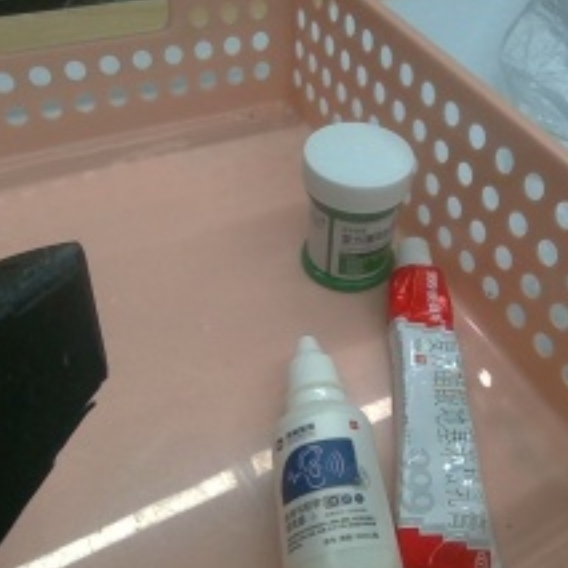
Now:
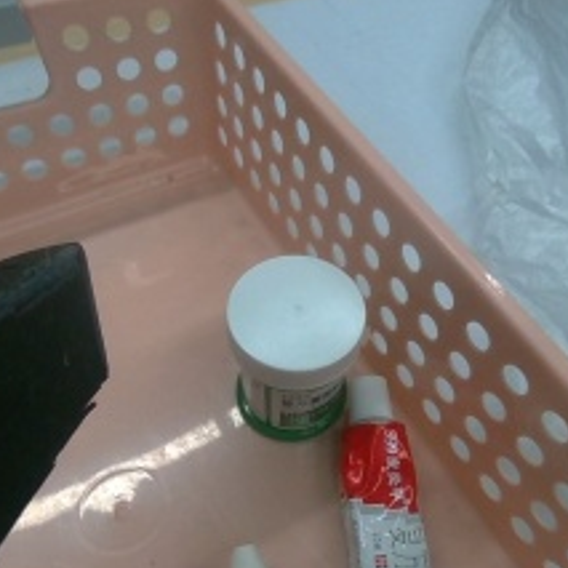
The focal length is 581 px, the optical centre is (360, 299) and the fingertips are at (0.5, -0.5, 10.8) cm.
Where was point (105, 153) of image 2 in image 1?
[203, 86]
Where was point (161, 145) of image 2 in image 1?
[246, 85]
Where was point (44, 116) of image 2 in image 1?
[162, 45]
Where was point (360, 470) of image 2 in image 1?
[404, 297]
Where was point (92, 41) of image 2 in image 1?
out of view
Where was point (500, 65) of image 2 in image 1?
[533, 43]
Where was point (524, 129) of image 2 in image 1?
[553, 91]
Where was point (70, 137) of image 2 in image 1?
[178, 67]
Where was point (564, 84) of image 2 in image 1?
out of view
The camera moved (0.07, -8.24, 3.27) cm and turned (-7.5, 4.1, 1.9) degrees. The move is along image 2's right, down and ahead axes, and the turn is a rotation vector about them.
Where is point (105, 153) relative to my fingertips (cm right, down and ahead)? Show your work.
Same point in image 1: (203, 86)
Lens distortion: small
Corrected for the turn = (203, 86) rotated by (7.5, -4.1, -1.9) degrees = (137, -5)
Shift in y = -5 − 153 = -158 px
Pixels from centre = -5 − 299 = -304 px
Depth = (focal length × move down − pixels from centre × move ahead) / shift = (581 × (-8.24) − (-304) × 3.27) / (-158) = (-4787.44 − (-994.08)) / (-158) = -3793.36 / (-158) = 24.0 cm
Right of the camera = (x − centre x) × depth / focal length = (105 − 360) × 24.0 / 581 = -10.5 cm
Down from the camera = (y − centre y) × depth / focal length = (153 − 299) × 24.0 / 581 = -6.0 cm
Offset = (right, down, depth) − fingertips = (-10.5, -6.0, 24.0) − (0.5, -0.5, 10.8) = (-11.0, -5.5, 13.2) cm
Between the fingers? no
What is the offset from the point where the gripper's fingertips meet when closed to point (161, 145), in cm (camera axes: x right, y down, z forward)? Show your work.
Same point in image 1: (246, 85)
Lens distortion: small
Corrected for the turn = (246, 85) rotated by (7.5, -4.1, -1.9) degrees = (185, -6)
Shift in y = -6 − 145 = -151 px
Pixels from centre = -6 − 299 = -305 px
Depth = (focal length × move down − pixels from centre × move ahead) / shift = (581 × (-8.24) − (-305) × 3.27) / (-151) = (-4787.44 − (-997.35)) / (-151) = -3790.09 / (-151) = 25.1 cm
Right of the camera = (x − centre x) × depth / focal length = (161 − 360) × 25.1 / 581 = -8.6 cm
Down from the camera = (y − centre y) × depth / focal length = (145 − 299) × 25.1 / 581 = -6.7 cm
Offset = (right, down, depth) − fingertips = (-8.6, -6.7, 25.1) − (0.5, -0.5, 10.8) = (-9.1, -6.2, 14.3) cm
Between the fingers? no
